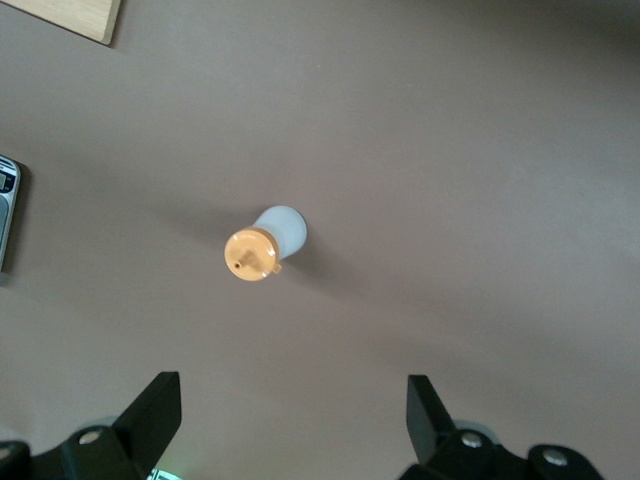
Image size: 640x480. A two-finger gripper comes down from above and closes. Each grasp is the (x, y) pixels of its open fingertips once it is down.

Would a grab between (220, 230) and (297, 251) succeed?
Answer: Yes

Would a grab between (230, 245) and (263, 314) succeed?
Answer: No

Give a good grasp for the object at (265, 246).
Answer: [[234, 222], [278, 277]]

